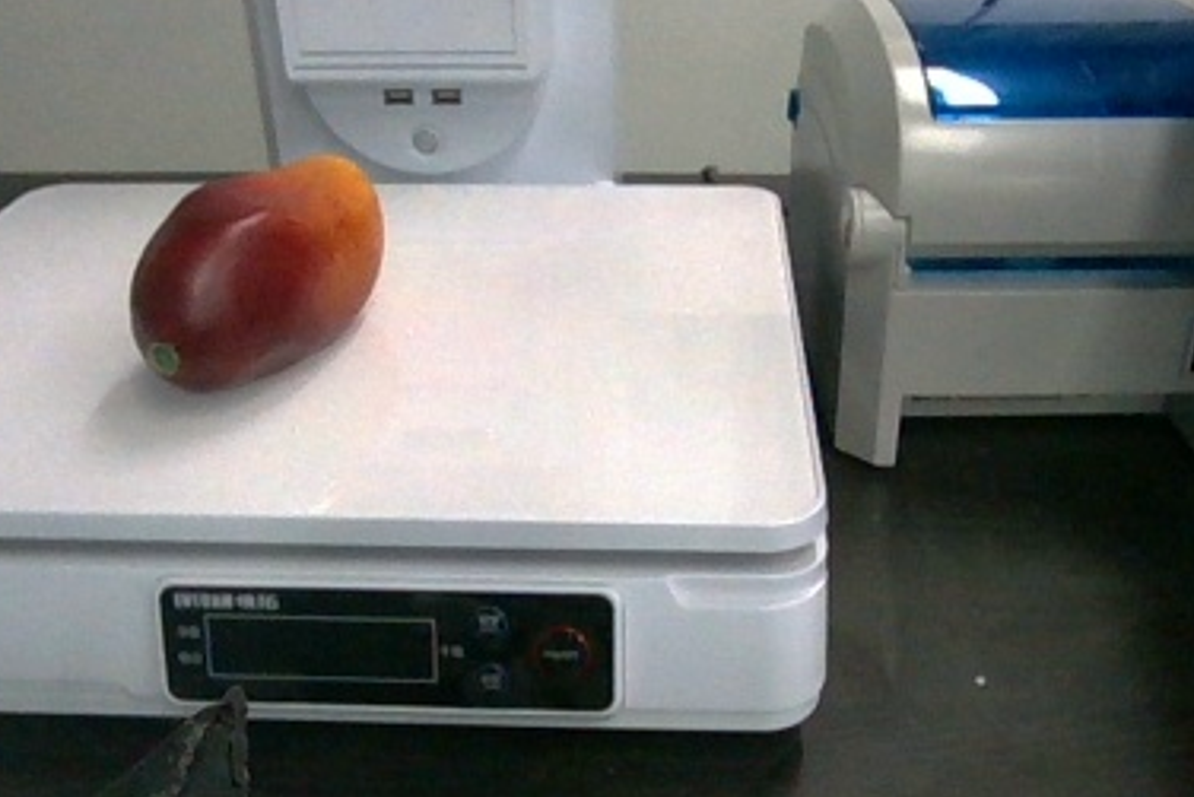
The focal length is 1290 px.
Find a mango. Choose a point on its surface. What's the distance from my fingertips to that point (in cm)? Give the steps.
Where the fingertips would meet: pixel (756, 747), depth ≈ 10.1 cm
Mango: pixel (255, 274), depth ≈ 40.1 cm
Forward = object depth - fingertip depth = 40.1 - 10.1 = 30.0 cm
Right of the fingertips ≈ -13.0 cm
Down from the fingertips ≈ -8.0 cm
Total distance = √(forward² + right² + down²) = √(30.0² + (-13.0)² + (-8.0)²) = 33.7 cm
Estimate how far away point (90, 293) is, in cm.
49.9
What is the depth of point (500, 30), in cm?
60.2
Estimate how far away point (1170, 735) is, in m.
0.412
